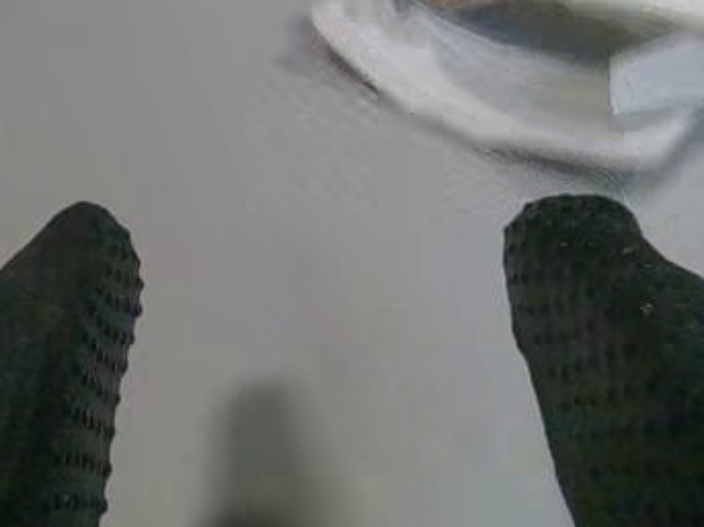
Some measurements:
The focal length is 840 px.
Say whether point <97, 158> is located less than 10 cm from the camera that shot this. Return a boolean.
False
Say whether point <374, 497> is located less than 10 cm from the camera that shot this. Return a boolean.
False
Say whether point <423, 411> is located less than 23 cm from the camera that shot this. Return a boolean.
True
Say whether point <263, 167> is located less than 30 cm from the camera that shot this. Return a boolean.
True
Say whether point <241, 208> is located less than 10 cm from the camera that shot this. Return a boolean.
False
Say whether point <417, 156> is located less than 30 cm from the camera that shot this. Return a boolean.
True
